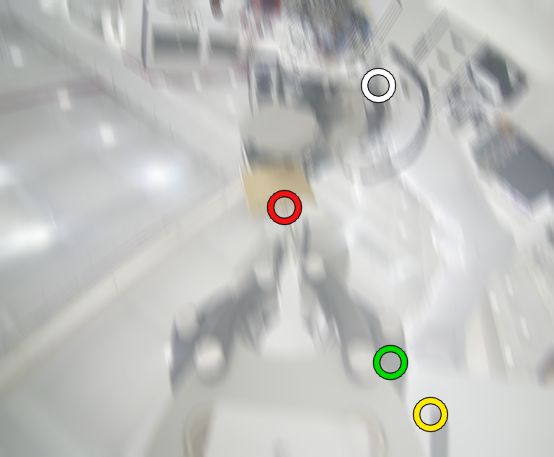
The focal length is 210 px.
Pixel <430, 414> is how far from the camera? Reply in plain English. The depth is 25.8 centimeters.
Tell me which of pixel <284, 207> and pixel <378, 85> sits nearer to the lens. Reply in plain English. Pixel <284, 207>, it seems.
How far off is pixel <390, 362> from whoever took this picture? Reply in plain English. Roughly 6.3 centimeters from the viewpoint.
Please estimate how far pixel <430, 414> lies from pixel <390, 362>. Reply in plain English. It's about 34.7 centimeters.
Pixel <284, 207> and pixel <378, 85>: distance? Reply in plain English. The distance is about 19.8 centimeters.
